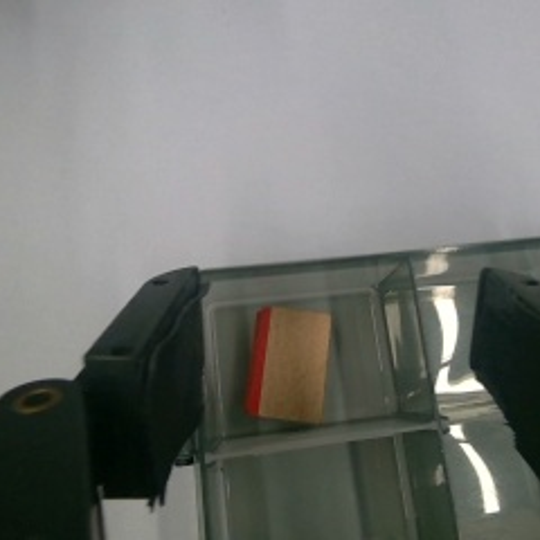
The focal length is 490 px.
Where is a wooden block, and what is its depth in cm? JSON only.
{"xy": [291, 334], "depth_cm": 16.0}
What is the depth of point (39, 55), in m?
0.20
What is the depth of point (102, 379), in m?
0.07
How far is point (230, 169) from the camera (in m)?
0.19
